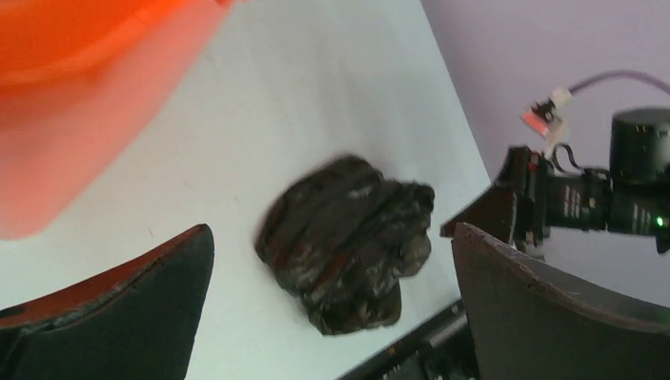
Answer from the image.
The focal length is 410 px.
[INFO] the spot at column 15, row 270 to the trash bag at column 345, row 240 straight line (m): 0.32
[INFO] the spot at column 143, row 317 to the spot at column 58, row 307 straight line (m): 0.02
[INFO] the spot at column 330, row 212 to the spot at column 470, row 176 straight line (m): 0.38
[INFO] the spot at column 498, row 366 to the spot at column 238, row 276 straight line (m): 0.40
